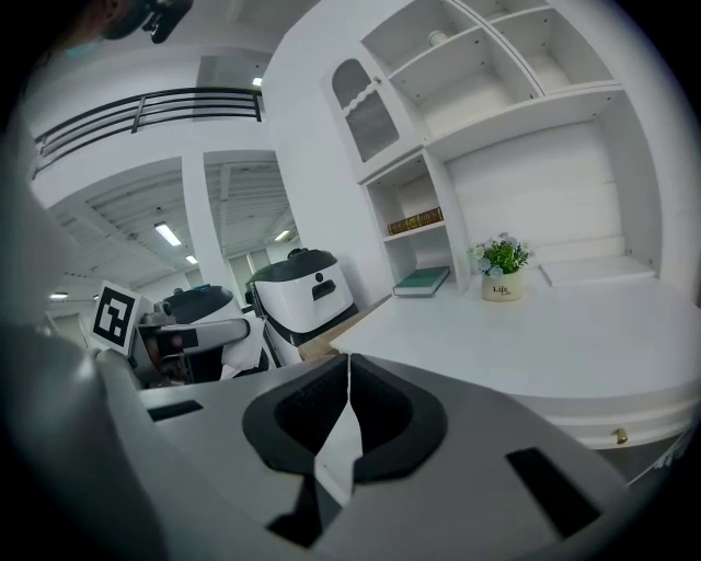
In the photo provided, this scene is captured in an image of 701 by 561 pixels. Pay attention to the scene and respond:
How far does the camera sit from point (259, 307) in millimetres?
911

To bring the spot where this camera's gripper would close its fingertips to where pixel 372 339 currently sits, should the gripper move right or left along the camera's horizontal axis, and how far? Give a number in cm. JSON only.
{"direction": "right", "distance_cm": 6.8}

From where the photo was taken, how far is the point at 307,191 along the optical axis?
1.318 meters

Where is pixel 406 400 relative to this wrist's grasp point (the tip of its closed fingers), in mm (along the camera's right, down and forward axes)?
(28, -6, -53)

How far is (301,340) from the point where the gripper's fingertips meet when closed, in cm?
80.2

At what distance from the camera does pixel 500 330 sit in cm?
28.3

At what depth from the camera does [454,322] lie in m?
0.382

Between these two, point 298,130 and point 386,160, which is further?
point 298,130

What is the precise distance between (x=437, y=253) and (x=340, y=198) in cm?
73.1

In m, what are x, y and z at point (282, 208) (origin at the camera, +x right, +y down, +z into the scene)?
(-1.749, -1.733, 3.836)

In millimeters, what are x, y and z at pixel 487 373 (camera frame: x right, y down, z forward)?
(232, 163, 211)

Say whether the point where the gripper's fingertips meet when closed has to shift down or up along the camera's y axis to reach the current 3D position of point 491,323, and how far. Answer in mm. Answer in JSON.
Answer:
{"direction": "down", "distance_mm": 56}

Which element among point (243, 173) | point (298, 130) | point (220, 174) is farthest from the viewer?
point (243, 173)

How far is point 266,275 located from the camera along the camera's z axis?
2.818ft

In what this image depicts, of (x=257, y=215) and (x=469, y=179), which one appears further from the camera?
(x=257, y=215)

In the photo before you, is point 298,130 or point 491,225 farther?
point 298,130

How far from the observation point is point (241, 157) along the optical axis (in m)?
1.391

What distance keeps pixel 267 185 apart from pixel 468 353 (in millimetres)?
3397

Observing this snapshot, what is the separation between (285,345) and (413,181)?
107.0 centimetres

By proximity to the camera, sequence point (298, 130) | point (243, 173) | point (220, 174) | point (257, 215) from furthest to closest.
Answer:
point (257, 215)
point (243, 173)
point (220, 174)
point (298, 130)

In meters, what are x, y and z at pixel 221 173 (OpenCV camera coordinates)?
(-1.578, -1.264, 1.518)

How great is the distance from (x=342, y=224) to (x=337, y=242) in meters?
0.158

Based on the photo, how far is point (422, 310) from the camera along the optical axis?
50.5 cm

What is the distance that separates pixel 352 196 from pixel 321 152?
0.463m

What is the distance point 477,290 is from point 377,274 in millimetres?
644

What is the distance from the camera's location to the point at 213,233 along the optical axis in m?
1.131

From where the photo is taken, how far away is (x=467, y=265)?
21.90 inches
